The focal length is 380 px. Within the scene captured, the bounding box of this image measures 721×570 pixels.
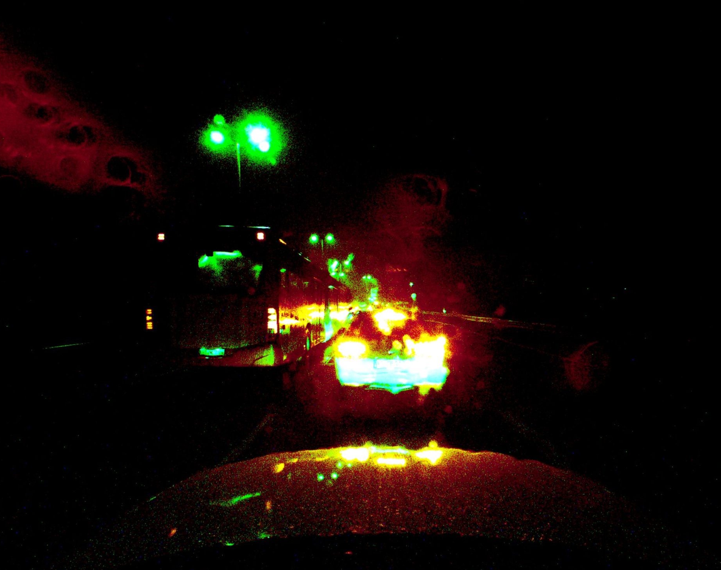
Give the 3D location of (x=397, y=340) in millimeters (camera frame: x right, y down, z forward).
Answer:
(543, 805, 5478)

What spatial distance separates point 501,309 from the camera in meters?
29.2

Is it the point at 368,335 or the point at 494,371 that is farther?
the point at 494,371

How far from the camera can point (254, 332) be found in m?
7.15

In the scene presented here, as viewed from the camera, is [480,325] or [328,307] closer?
[328,307]

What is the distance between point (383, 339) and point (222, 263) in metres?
3.51

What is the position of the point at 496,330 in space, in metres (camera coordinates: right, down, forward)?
(7.02, 2.35, 19.23)

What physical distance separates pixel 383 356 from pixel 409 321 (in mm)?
646

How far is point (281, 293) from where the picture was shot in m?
7.40

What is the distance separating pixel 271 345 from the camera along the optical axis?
7123 mm

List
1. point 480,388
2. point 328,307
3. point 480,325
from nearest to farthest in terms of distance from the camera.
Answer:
1. point 480,388
2. point 328,307
3. point 480,325

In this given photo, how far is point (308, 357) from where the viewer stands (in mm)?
10172

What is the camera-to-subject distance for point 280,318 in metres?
7.32

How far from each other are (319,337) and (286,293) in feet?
15.3

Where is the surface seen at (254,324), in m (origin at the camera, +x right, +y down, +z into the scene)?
(-1.98, 0.73, 7.14)

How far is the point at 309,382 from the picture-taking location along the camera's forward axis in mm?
7565

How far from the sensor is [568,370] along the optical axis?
8.24 meters

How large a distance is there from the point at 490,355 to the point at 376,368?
6.60 meters

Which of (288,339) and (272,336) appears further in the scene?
(288,339)

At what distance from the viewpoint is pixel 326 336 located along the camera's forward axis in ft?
46.7

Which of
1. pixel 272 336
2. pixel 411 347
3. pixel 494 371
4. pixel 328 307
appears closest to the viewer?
pixel 411 347

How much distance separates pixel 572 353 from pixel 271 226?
8952 mm

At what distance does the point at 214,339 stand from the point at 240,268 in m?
1.40
